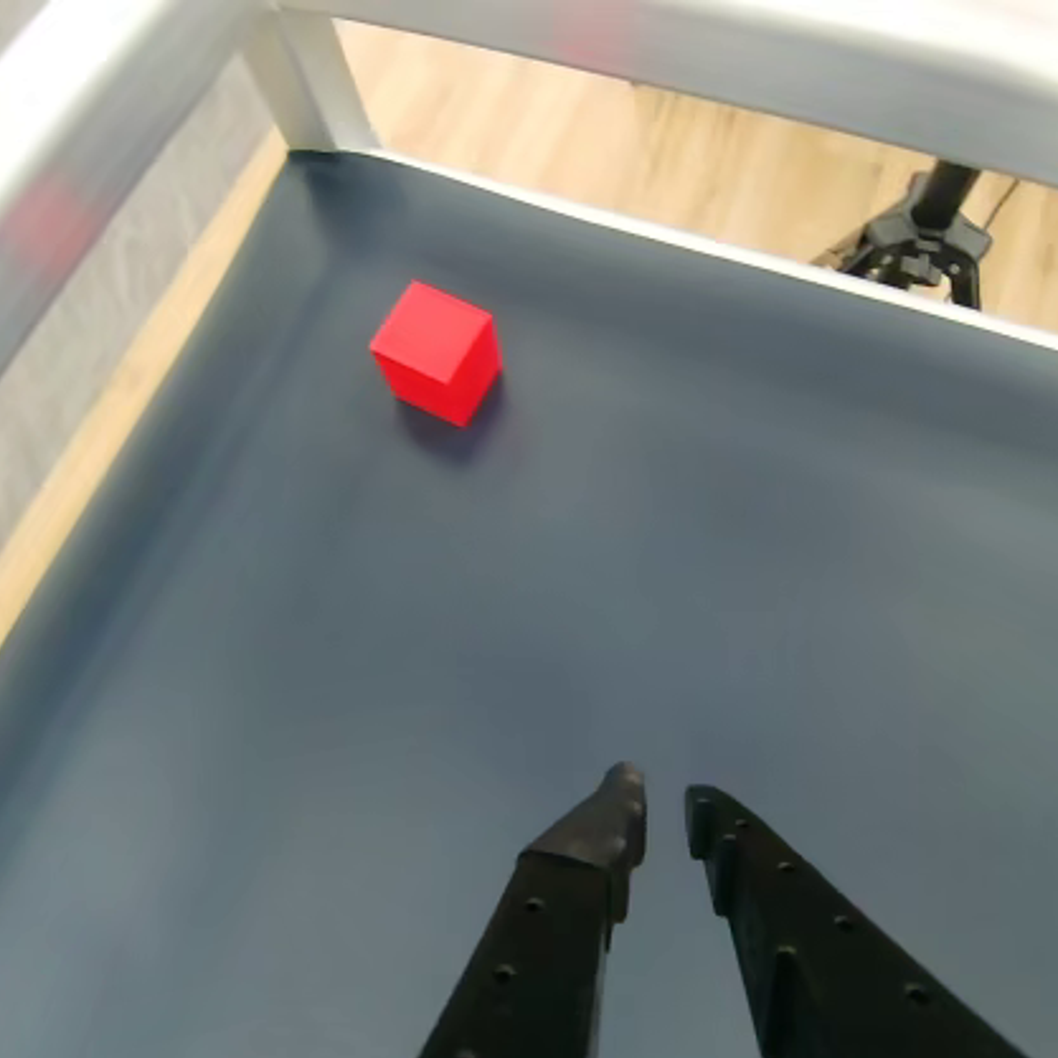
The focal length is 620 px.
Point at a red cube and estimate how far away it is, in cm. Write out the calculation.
Location: (437, 351)
Edges: (382, 325), (495, 382)
Span in pixels = sqrt((495 - 382)^2 + (382 - 325)^2) = 127 px
True span ≈ 4.2 cm
Depth = focal length * true span / span in pixels = 620 * 4.2 / 127 = 20.5 cm
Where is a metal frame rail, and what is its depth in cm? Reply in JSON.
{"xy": [851, 67], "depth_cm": 15.9}
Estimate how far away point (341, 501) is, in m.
0.222
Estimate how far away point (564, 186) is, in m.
1.132
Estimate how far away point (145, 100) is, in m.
0.174
